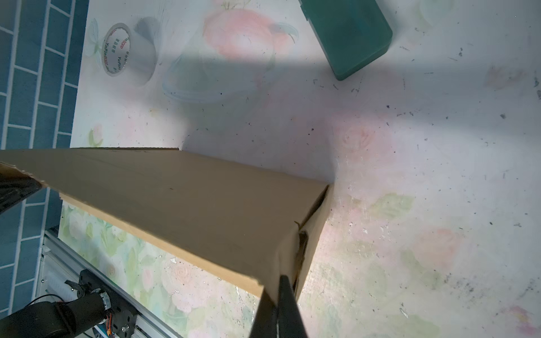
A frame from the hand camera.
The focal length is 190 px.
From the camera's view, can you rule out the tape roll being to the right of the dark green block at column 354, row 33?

Yes.

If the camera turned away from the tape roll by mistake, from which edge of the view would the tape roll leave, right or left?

Left.

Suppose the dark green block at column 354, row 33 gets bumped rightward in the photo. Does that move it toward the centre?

No.

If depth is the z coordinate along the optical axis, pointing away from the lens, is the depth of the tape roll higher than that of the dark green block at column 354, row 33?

Yes.

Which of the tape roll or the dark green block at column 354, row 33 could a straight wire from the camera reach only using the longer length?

The tape roll.

